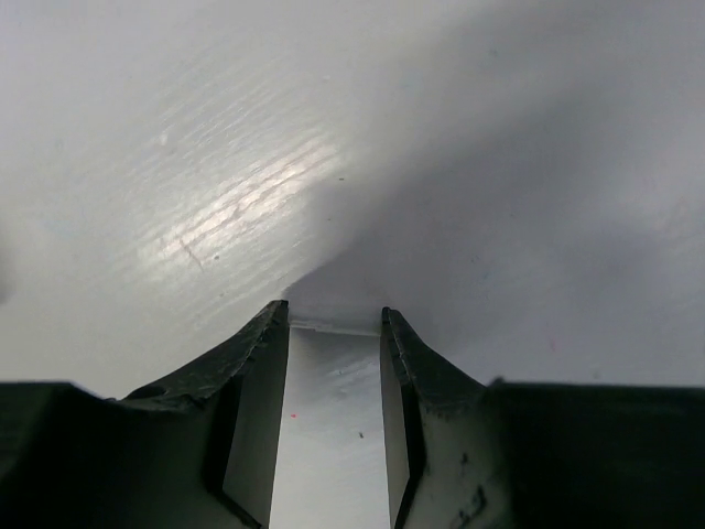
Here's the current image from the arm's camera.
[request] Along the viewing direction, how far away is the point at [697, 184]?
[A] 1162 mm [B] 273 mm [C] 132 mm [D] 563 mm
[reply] C
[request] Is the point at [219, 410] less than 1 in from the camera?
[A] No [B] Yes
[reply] A
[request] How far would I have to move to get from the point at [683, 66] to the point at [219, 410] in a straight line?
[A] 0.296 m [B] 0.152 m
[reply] B
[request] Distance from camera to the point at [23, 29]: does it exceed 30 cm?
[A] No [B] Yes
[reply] A
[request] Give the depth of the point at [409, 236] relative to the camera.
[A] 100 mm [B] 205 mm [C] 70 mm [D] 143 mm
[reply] D
